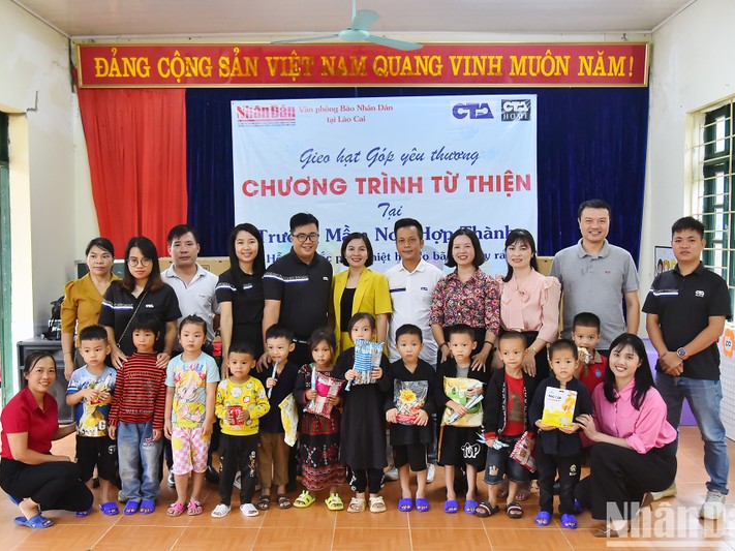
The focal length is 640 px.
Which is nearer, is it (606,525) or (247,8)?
(606,525)

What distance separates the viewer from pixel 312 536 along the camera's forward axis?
9.69ft

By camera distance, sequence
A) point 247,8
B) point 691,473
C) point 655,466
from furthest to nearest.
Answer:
point 247,8 → point 691,473 → point 655,466

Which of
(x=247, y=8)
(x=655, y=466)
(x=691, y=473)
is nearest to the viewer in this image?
(x=655, y=466)

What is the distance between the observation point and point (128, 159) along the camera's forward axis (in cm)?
579

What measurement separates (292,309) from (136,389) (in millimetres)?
879

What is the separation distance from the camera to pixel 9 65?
478 centimetres

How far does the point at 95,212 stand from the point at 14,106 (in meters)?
1.24

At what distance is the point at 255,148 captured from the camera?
572 cm

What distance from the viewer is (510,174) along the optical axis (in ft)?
18.7

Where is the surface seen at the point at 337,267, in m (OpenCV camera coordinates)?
(-0.27, -0.07, 5.74)

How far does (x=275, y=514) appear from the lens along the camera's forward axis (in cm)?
320

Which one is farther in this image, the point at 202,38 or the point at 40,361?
the point at 202,38

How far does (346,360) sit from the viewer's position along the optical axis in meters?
3.21

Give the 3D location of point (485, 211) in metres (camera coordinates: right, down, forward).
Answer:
(1.05, -0.57, 5.69)

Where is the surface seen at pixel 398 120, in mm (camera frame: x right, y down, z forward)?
(275, -1378, 5674)

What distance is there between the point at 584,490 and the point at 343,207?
3352mm

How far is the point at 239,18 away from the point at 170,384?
3447mm

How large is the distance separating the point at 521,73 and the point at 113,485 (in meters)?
4.61

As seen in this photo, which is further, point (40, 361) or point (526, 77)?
point (526, 77)

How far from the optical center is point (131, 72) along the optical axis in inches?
225

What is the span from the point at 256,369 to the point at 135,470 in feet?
2.60

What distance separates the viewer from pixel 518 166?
5705 mm
